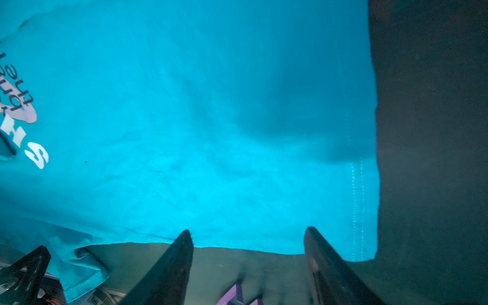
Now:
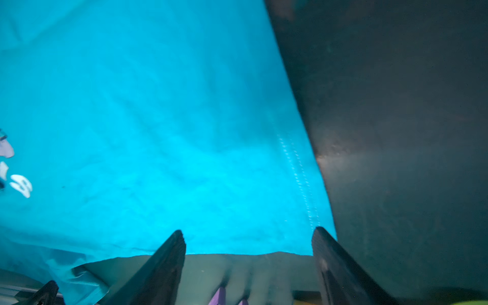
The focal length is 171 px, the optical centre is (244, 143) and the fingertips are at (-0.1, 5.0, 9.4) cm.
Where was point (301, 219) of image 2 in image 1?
[344, 223]
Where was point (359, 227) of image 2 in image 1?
[399, 237]
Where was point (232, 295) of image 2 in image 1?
[246, 293]
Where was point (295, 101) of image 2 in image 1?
[376, 105]
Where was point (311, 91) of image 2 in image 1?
[391, 97]
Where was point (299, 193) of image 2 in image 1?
[350, 196]
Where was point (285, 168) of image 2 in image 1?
[342, 170]
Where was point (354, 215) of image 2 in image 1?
[398, 225]
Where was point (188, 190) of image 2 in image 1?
[229, 181]
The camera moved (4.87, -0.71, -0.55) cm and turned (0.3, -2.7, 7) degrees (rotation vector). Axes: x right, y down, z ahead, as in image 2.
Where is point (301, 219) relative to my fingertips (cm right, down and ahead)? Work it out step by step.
In image 1: (344, 223)
Lens distortion: small
With the camera's turn undone = (344, 223) rotated by (-0.3, 2.7, -7) degrees = (365, 213)
Disparity in x = 365 − 301 = 64 px
Pixels from centre = 365 − 244 = 121 px
Depth = (focal length × move right − pixels from centre × move ahead) / disparity = (171 × 4.87 − 121 × (-0.55)) / 64 = (832.77 − (-66.55)) / 64 = 899.32 / 64 = 14.1 cm
Right of the camera ≈ 4.7 cm
Down from the camera ≈ 5.8 cm
From the fingertips = (right, down, depth) − fingertips = (4.7, 5.8, 14.1) − (-0.1, 5.0, 9.4) = (4.8, 0.8, 4.7) cm
Between the fingers? no
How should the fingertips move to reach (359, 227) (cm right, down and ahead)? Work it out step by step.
In image 1: (399, 237)
Lens distortion: small
With the camera's turn undone = (399, 237) rotated by (-0.3, 2.7, -7) degrees = (426, 222)
Disparity in x = 426 − 359 = 67 px
Pixels from centre = 426 − 244 = 182 px
Depth = (focal length × move right − pixels from centre × move ahead) / disparity = (171 × 4.87 − 182 × (-0.55)) / 67 = (832.77 − (-100.1)) / 67 = 932.87 / 67 = 13.9 cm
Right of the camera ≈ 9.3 cm
Down from the camera ≈ 6.4 cm
From the fingertips = (right, down, depth) − fingertips = (9.3, 6.4, 13.9) − (-0.1, 5.0, 9.4) = (9.4, 1.4, 4.5) cm
Between the fingers? no
